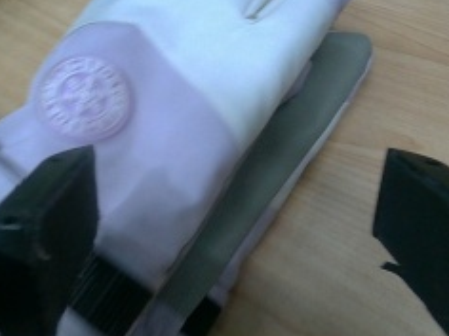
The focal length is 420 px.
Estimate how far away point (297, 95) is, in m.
0.18
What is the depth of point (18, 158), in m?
0.14
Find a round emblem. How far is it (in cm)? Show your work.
Pixel: (82, 90)
Edges: (53, 67), (116, 130)
Apparent size = sqrt((116 - 53)^2 + (130 - 67)^2) = 89 px
Physical size ≈ 3.0 cm
Distance = focal length * physical size / apparent size = 420 * 3.0 / 89 = 14.2 cm
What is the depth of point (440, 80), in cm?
19.7
